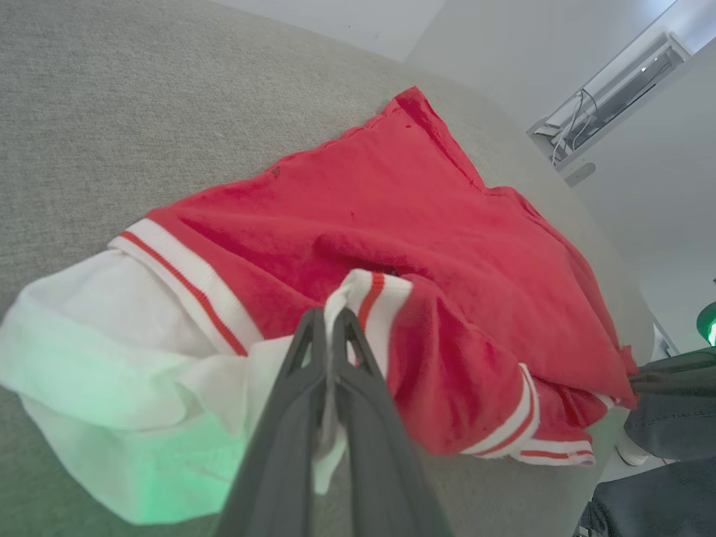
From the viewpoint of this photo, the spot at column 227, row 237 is 137 mm away.
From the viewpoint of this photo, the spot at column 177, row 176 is 158 mm away.
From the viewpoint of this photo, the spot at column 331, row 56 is 294 mm away.
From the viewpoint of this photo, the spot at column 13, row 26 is 152 mm away.
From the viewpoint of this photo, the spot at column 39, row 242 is 116 mm away.
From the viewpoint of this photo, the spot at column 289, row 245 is 150 mm away.
